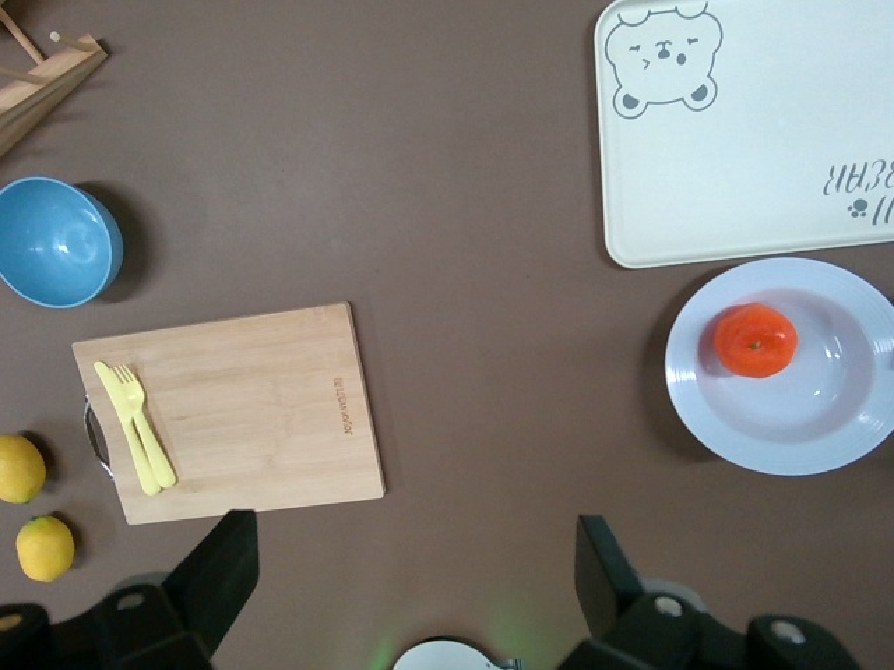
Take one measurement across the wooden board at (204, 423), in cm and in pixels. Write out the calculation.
True size ≈ 32.6 cm
Edges: (104, 438), (367, 399)
Apparent size = √((367 − 104)² + (438 − 399)²) = 266 px
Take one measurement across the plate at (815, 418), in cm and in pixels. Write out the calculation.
True size ≈ 24.4 cm
Edges: (779, 258), (779, 473)
Apparent size = 473 − 258 = 215 px
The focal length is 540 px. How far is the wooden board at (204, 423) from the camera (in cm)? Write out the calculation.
Depth = focal length × true size ÷ apparent size = 540 × 32.6 ÷ 266 = 66.2 cm
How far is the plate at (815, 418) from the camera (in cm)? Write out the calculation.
Depth = focal length × true size ÷ apparent size = 540 × 24.4 ÷ 215 = 61.3 cm
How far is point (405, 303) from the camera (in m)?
0.61
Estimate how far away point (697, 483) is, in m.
0.65
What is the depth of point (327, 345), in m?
0.61
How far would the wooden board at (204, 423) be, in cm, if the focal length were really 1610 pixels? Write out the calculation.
Depth = focal length × true size ÷ apparent size = 1610 × 32.6 ÷ 266 = 197.3 cm
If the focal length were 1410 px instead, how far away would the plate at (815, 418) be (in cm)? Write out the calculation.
Depth = focal length × true size ÷ apparent size = 1410 × 24.4 ÷ 215 = 160.0 cm
